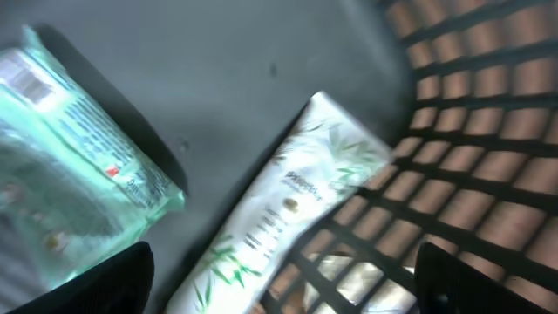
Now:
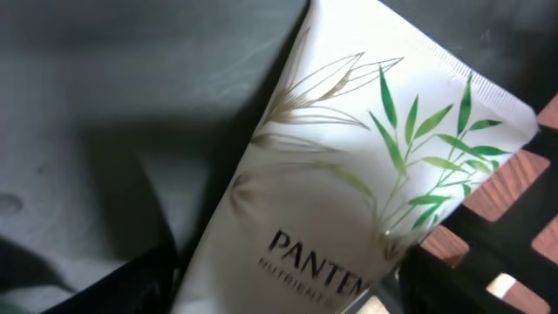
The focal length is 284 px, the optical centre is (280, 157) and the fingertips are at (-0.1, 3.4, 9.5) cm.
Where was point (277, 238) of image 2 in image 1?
[289, 173]
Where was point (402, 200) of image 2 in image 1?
[336, 168]
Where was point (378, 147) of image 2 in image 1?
[328, 150]
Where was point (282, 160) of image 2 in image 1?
[294, 148]
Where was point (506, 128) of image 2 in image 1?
[379, 154]
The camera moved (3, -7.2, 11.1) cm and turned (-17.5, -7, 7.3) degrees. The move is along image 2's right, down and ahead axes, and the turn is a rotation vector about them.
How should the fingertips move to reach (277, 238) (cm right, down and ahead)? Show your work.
Match in image 1: (289, 173)
Lens distortion: small
With the camera's turn undone = (289, 173) rotated by (17.5, 7, -7.3) degrees = (321, 81)
Shift in y = 81 − 238 = -157 px
Pixels from centre = 81 − 157 = -76 px
Depth = (focal length × move down − pixels from centre × move ahead) ÷ shift = (284 × (-7.2) − (-76) × 11.1) ÷ (-157) = (-2044.8 − (-843.6)) ÷ (-157) = -1201.2 ÷ (-157) = 7.7 cm
Right of the camera = (x − centre x) × depth ÷ focal length = (277 − 280) × 7.7 ÷ 284 = -0.1 cm
Down from the camera = (y − centre y) × depth ÷ focal length = (238 − 157) × 7.7 ÷ 284 = 2.2 cm
Offset = (right, down, depth) − fingertips = (-0.1, 2.2, 7.7) − (-0.1, 3.4, 9.5) = (0.0, -1.2, -1.8) cm
Would the fingertips close on that exact spot? no
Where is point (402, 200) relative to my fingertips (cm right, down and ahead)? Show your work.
Match in image 1: (336, 168)
Lens distortion: small
With the camera's turn undone = (336, 168) rotated by (17.5, 7, -7.3) degrees = (372, 68)
Shift in y = 68 − 200 = -132 px
Pixels from centre = 68 − 157 = -89 px
Depth = (focal length × move down − pixels from centre × move ahead) ÷ shift = (284 × (-7.2) − (-89) × 11.1) ÷ (-132) = (-2044.8 − (-987.9)) ÷ (-132) = -1056.9 ÷ (-132) = 8.0 cm
Right of the camera = (x − centre x) × depth ÷ focal length = (402 − 280) × 8.0 ÷ 284 = 3.4 cm
Down from the camera = (y − centre y) × depth ÷ focal length = (200 − 157) × 8.0 ÷ 284 = 1.2 cm
Offset = (right, down, depth) − fingertips = (3.4, 1.2, 8.0) − (-0.1, 3.4, 9.5) = (3.5, -2.2, -1.5) cm
Would the fingertips close on that exact spot? no
